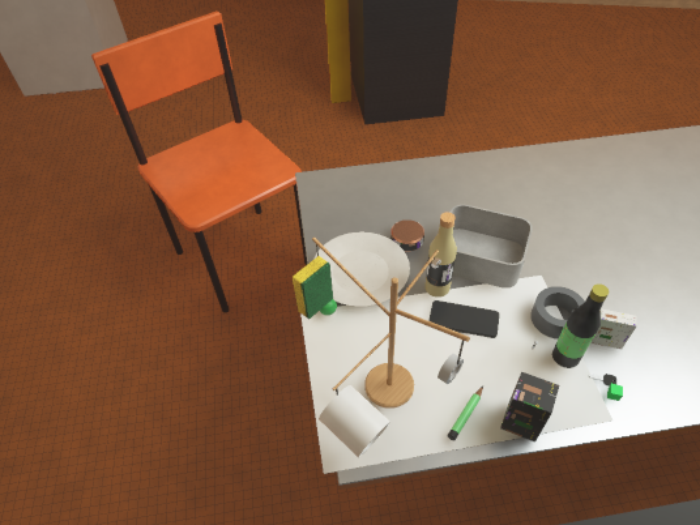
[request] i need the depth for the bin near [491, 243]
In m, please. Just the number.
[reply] 1.41
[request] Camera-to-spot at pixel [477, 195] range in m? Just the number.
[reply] 1.54
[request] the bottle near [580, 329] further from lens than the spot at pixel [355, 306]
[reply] No.
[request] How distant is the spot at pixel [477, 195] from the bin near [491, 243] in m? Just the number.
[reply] 0.19
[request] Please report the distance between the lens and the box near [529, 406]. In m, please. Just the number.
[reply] 0.98
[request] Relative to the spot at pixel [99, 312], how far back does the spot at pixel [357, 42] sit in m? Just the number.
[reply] 0.62
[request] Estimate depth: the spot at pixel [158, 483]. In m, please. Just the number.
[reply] 1.68
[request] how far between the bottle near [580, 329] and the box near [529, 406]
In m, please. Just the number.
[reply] 0.20
